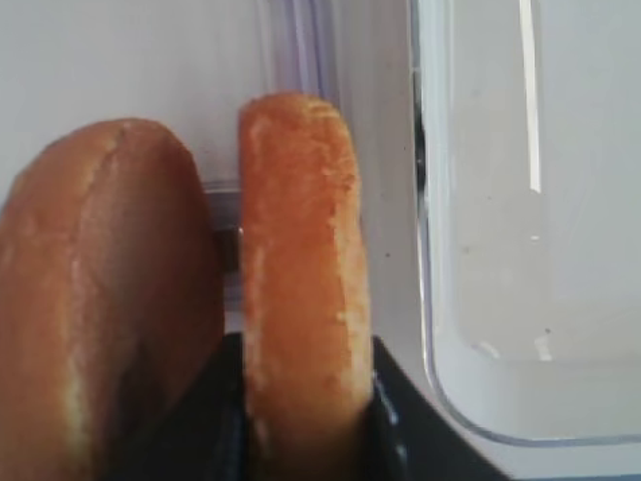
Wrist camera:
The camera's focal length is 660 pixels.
### Any idea how far the point near x=568, y=361 is from the spot at pixel x=372, y=105, in cm?
My estimate is 9.5 cm.

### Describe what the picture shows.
A close-up from above shows a long orange-brown piece at the dark gripper, with a rounded brown object to its left and a pale, rounded-corner container to its right.

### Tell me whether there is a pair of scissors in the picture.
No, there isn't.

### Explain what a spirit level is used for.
A spirit level is used to check whether a surface is perfectly horizontal or vertical.

### delta depth the spot at pixel x=43, y=54 vs the spot at pixel x=109, y=458, in cm?
Depth difference is 7.0 cm.

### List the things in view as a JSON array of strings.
["long orange-brown piece", "rounded brown object", "pale container with rounded corners", "dark gripper"]

### The spot at pixel x=183, y=352 from the spot at pixel x=199, y=314, distance, in cm?
roughly 1.7 cm

### What is the depth value of the point near x=568, y=361, in cm?
The point near x=568, y=361 sits about 19.6 cm away.

